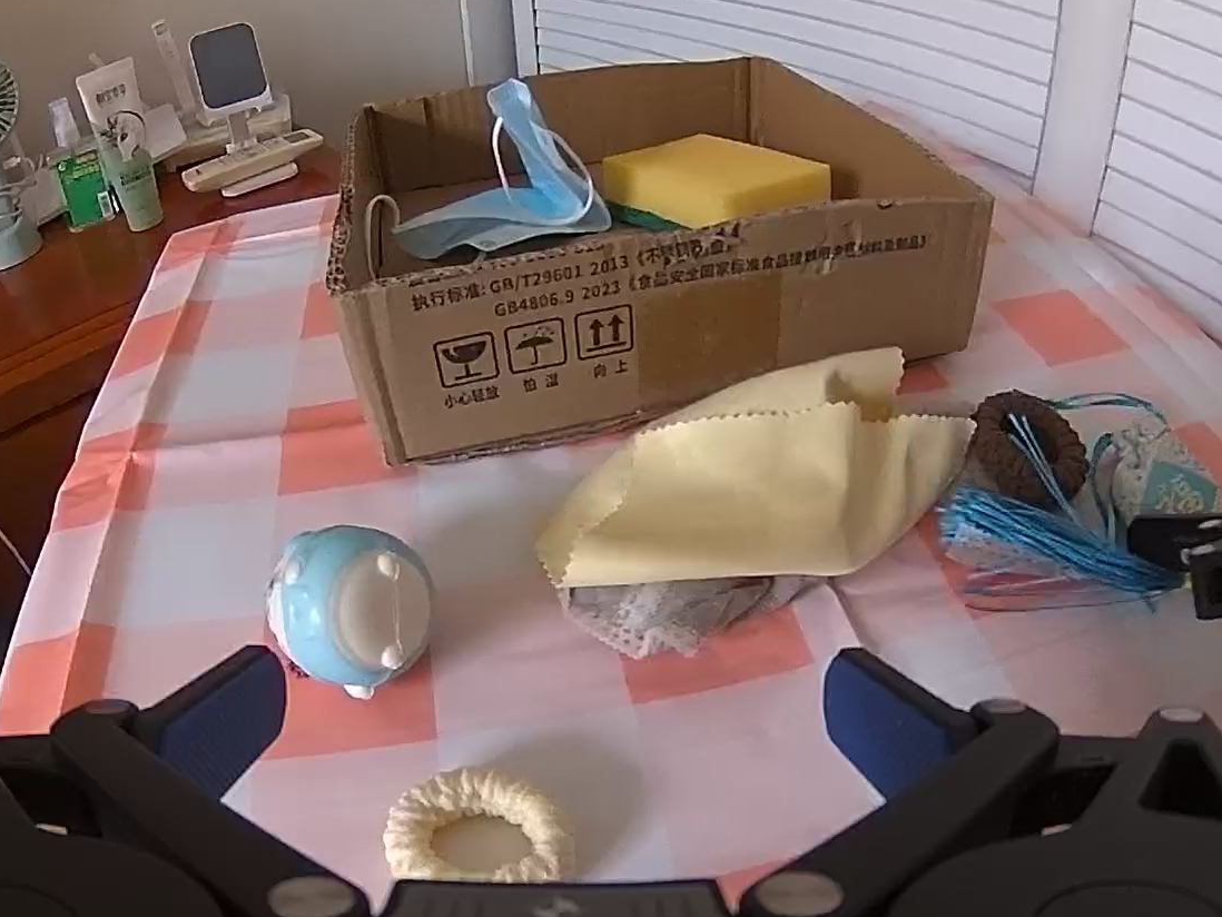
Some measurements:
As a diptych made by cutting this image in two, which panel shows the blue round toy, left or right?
Left
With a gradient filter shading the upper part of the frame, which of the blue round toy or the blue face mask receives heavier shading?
The blue face mask
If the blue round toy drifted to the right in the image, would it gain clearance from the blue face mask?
No
